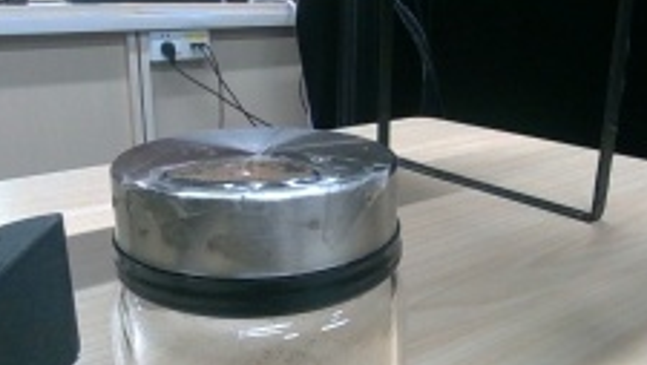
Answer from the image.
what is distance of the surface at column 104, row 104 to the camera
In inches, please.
That's 64.0 in.
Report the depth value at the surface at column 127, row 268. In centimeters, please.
Somewhere near 11.9 cm.
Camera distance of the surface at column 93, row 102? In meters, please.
The depth is 1.606 m.
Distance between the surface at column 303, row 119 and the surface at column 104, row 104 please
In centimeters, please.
My estimate is 62.8 cm.
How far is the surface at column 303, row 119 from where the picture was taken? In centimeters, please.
I'd estimate 199.9 cm.
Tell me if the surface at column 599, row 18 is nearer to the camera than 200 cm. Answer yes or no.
yes
